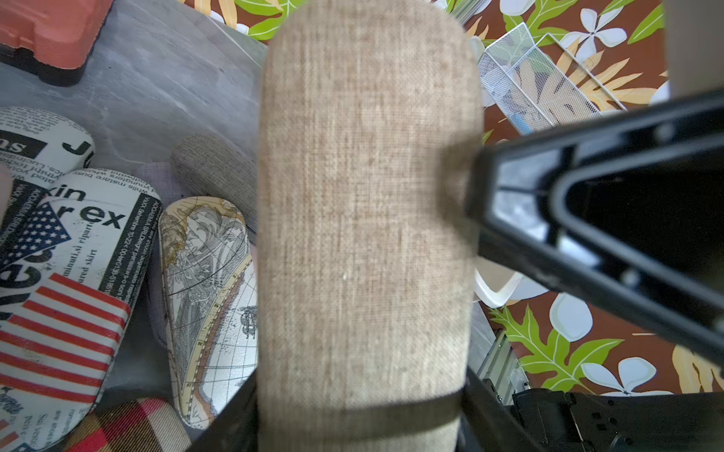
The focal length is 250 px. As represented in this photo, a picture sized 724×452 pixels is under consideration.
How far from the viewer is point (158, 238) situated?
18.9cm

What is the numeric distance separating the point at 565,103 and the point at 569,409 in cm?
54.6

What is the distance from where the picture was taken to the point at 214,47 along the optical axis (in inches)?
15.87

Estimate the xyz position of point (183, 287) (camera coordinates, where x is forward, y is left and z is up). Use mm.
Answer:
(177, 123, -42)

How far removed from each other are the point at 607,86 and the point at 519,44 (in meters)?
0.19

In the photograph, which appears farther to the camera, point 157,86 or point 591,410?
point 591,410

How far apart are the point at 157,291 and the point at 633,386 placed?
81.6cm

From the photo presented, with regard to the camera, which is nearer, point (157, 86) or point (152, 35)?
point (157, 86)

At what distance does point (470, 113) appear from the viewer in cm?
6.1

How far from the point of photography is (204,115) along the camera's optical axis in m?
0.33

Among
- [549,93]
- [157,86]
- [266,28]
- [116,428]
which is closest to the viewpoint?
[116,428]

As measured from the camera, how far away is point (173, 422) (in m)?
0.17

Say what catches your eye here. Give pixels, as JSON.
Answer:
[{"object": "tan woven glasses case", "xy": [364, 215]}]

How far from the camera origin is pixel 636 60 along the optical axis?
48.1 cm

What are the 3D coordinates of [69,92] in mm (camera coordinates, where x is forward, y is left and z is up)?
(237, 272, 115)

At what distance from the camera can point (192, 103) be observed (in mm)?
326

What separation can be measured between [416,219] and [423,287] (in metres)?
0.02

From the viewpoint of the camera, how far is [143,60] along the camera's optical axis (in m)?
0.30
